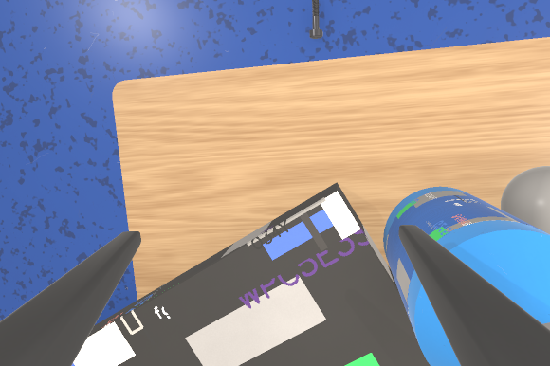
the bottle at [509, 267] vertical offset from gripper line, gripper frame ... Down 0.3 inches.
TCP approach distance the surface at [379, 265] ... 2.6 inches.
in-plane offset from the tool axis to the bolt at [315, 20] ... Right 0.9 inches; up 2.6 inches.
left or right from the fingertips to the bottle at [509, 267] ... Right.
